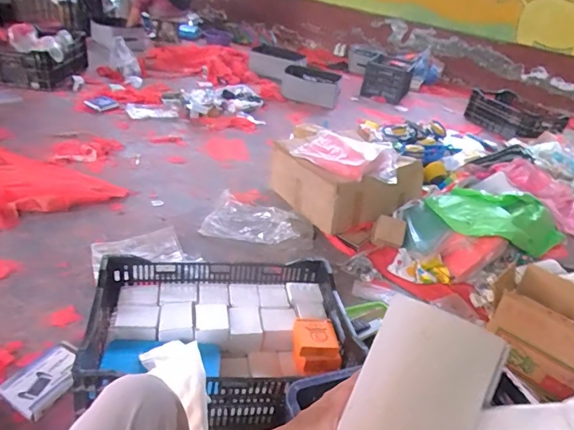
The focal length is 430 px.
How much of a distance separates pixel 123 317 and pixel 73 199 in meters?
0.755

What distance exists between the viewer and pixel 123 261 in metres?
1.070

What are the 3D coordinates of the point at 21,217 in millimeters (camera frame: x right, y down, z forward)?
(-909, 9, 1486)

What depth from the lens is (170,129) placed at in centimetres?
241.0

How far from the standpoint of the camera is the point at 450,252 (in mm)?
1602

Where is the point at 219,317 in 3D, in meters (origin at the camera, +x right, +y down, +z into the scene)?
(-0.162, 0.246, 1.035)

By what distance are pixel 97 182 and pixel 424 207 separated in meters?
1.312

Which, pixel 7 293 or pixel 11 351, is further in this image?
pixel 7 293

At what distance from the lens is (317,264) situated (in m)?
1.196

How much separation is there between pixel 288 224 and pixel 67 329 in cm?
83.7

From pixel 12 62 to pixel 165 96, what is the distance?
0.814 metres

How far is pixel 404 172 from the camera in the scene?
1.821 meters

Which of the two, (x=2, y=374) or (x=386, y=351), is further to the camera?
(x=2, y=374)

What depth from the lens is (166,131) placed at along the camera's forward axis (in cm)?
237.6

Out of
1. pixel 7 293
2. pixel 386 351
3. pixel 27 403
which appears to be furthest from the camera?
pixel 7 293

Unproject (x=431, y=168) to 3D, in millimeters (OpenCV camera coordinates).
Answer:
(773, -245, 2286)

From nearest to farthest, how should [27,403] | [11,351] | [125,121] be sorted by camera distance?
[27,403] < [11,351] < [125,121]

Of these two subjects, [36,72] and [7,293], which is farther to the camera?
[36,72]

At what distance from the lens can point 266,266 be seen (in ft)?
3.896

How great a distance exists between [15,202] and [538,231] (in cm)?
184.0

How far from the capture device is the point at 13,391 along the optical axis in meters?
0.959

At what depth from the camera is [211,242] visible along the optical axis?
156.0 cm

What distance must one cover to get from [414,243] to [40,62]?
2154 millimetres
